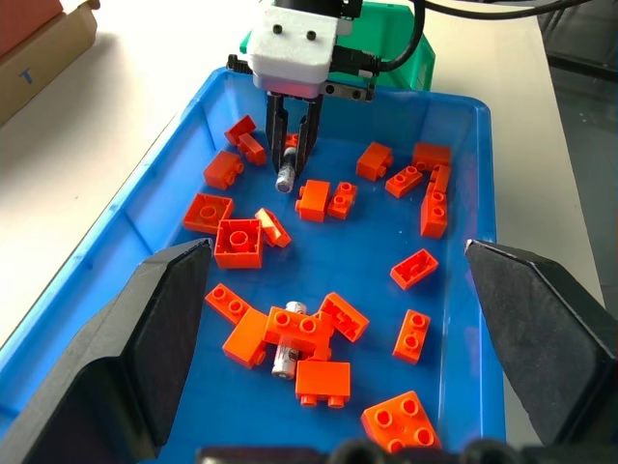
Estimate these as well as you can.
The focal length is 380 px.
Depth-wise, of point (15,154) and point (549,350), the nearer is point (549,350).
Point (279,339) sits 8 inches from the camera.
Between point (493,222) and point (549,350), the distance is 7 inches.
Point (420,107) is at a depth of 12 inches.
Point (210,358) and point (164,308) sit about 7 inches from each other.
The distance between the lens and point (164,308) is 3 inches.
A string stretched from point (15,154) to point (279,339) would measure 13 inches.
Seen from the camera, point (493,222) lies at a depth of 9 inches.
